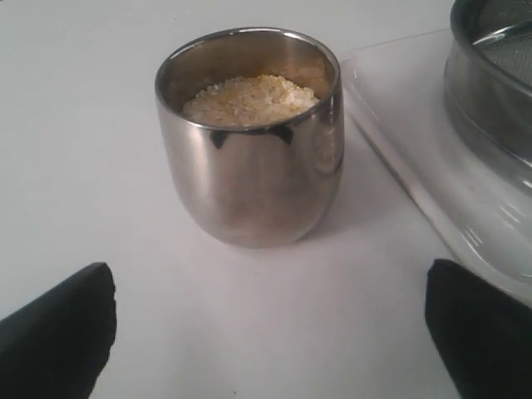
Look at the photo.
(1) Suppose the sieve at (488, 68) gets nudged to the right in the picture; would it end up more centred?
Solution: No
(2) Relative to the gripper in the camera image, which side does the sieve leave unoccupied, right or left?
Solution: Left
